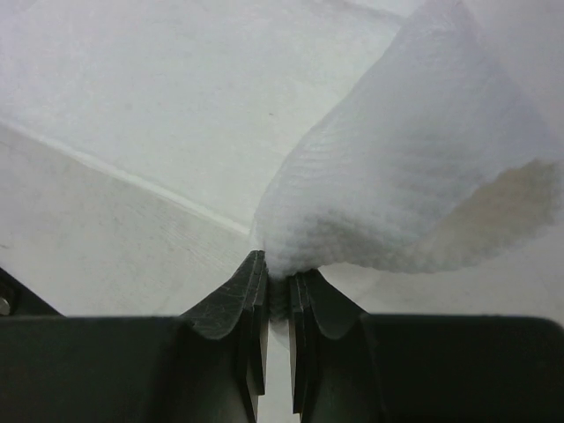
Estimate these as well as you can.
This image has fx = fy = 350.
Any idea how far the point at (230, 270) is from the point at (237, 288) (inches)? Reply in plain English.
As the crow flies, the point at (230, 270) to the point at (237, 288) is 10.0in.

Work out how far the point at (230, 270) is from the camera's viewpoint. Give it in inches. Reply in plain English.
From the lens, the point at (230, 270) is about 13.6in away.

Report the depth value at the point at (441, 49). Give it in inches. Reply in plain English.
The scene depth at the point at (441, 49) is 8.8in.

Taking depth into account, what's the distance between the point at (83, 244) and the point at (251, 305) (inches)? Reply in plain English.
The Euclidean distance from the point at (83, 244) to the point at (251, 305) measures 14.8in.

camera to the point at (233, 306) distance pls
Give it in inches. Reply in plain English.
The point at (233, 306) appears at a camera distance of 3.3in.

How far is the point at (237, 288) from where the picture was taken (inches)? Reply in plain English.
From the lens, the point at (237, 288) is about 3.8in away.

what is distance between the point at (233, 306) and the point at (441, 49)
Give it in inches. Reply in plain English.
The segment joining the point at (233, 306) and the point at (441, 49) has a length of 8.7in.

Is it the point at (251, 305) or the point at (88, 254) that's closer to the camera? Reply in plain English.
Between the point at (251, 305) and the point at (88, 254), the one that comes first in depth is the point at (251, 305).

